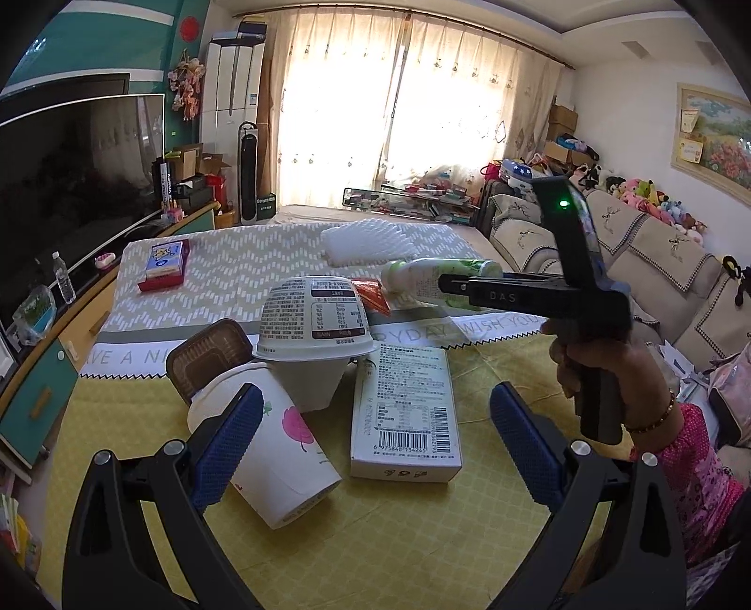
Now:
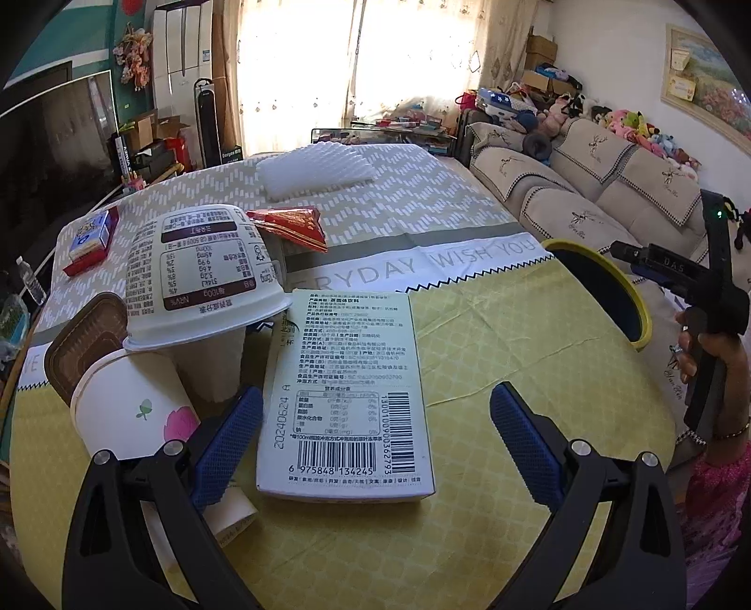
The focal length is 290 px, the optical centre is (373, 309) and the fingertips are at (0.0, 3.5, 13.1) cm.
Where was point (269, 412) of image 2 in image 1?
[360, 414]
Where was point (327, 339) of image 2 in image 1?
[395, 373]
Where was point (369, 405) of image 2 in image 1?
[422, 413]
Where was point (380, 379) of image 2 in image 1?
[429, 399]
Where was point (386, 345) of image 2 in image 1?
[432, 380]
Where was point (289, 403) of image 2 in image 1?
[372, 409]
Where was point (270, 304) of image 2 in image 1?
[371, 345]
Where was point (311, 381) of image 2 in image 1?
[386, 397]
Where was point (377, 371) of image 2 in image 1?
[427, 394]
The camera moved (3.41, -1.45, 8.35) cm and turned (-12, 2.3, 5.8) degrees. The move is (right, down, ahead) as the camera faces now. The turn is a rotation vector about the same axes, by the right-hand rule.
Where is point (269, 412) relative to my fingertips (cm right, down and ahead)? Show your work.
Same point in image 1: (360, 414)
Lens distortion: too large to triangulate
Estimated depth ≈ 11.7 cm
Right of the camera ≈ -4.6 cm
Down from the camera ≈ 4.6 cm
From the fingertips = (right, down, depth) − fingertips = (-4.6, 4.6, 11.7) − (0.0, 3.5, 13.1) = (-4.6, 1.1, -1.4) cm
Between the fingers? maybe
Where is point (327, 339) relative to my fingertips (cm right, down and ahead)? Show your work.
Same point in image 1: (395, 373)
Lens distortion: small
With the camera's turn undone = (395, 373) rotated by (12, -2.3, -5.8) degrees = (386, 309)
Parallax in x = 386 − 327 = 59 px
Pixels from centre = 386 − 373 = 13 px
Depth = (focal length × move right − pixels from centre × move ahead) ÷ parallax = (290 × 3.41 − 13 × 8.35) ÷ 59 = (988.9 − 108.55) ÷ 59 = 880.35 ÷ 59 = 14.9 cm
Right of the camera = (x − centre x) × depth ÷ focal length = (327 − 373) × 14.9 ÷ 290 = -2.4 cm
Down from the camera = (y − centre y) × depth ÷ focal length = (339 − 309) × 14.9 ÷ 290 = 1.5 cm
From the fingertips = (right, down, depth) − fingertips = (-2.4, 1.5, 14.9) − (0.0, 3.5, 13.1) = (-2.4, -2.0, 1.8) cm
Between the fingers? no
